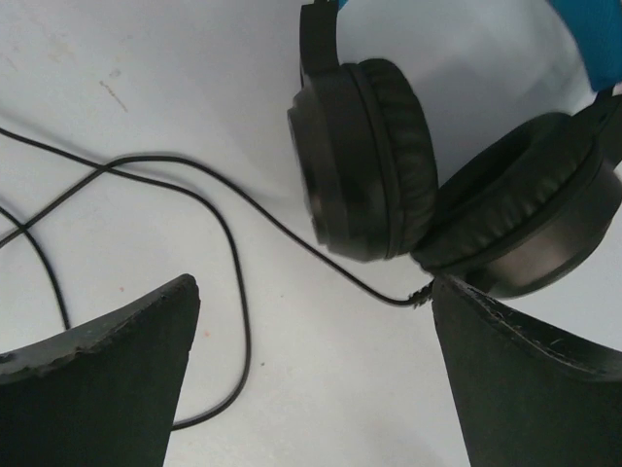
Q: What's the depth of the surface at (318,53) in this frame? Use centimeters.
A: About 19.8 cm from the camera.
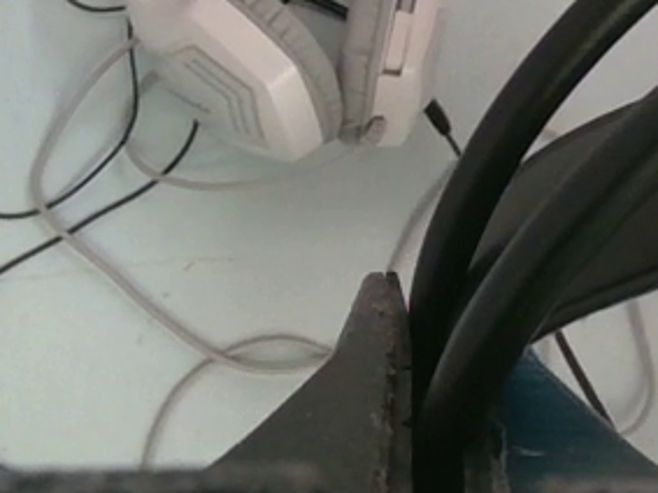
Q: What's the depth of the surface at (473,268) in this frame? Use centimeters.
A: About 10.9 cm from the camera.
